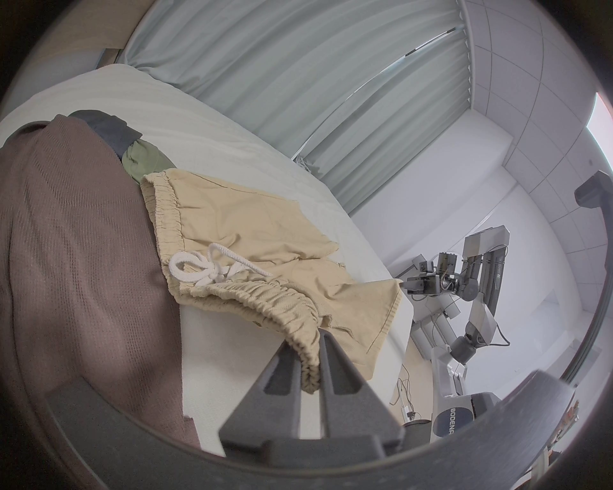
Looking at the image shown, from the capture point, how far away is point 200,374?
4.49 inches

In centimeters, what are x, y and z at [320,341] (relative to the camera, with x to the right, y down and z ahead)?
(0.7, 4.9, 7.6)

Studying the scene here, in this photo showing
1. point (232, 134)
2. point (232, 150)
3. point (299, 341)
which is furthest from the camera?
point (232, 134)

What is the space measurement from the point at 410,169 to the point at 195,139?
8.026ft

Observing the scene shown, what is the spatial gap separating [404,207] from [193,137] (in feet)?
7.557

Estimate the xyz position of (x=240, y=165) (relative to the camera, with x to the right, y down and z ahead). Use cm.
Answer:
(-20.4, -24.8, 46.6)

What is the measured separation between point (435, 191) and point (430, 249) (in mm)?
909

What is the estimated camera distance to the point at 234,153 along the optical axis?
0.492 meters

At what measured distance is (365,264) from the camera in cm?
75.2

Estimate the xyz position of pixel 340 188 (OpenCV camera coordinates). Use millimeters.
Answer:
(401, -669, 1873)

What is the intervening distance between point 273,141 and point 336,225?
872 mm

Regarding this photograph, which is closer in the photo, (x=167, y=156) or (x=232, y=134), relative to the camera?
(x=167, y=156)

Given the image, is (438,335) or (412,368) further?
(438,335)

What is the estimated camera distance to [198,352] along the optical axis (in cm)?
12.7

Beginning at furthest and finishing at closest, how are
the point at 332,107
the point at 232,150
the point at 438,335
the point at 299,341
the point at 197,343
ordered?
the point at 438,335 → the point at 332,107 → the point at 232,150 → the point at 197,343 → the point at 299,341

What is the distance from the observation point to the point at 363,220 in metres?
2.279

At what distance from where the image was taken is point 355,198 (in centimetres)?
212.7

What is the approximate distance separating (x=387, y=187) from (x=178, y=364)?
252.0 centimetres

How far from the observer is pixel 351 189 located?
6.305 feet

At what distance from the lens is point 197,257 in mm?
144

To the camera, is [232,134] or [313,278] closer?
[313,278]

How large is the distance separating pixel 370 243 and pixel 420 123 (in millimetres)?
1661

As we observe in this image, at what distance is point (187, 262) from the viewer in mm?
135
